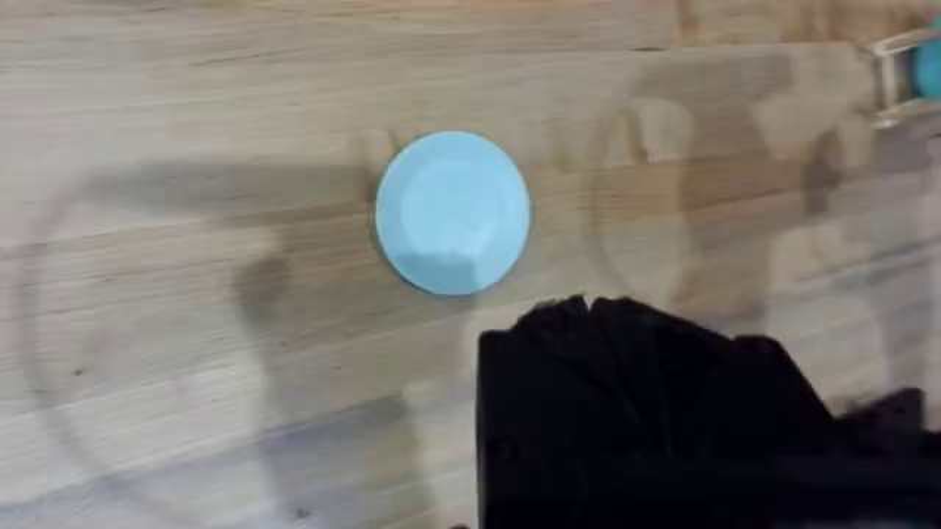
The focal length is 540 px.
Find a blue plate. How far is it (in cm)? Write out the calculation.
Location: (452, 200)
Edge pixels: (452, 131), (452, 294)
Apparent size = 294 − 131 = 163 px
True size ≈ 11.4 cm
Distance = focal length × true size ÷ apparent size = 540 × 11.4 ÷ 163 = 37.8 cm
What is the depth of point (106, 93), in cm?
30.2
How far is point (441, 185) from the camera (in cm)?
37.4
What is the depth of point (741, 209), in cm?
48.7
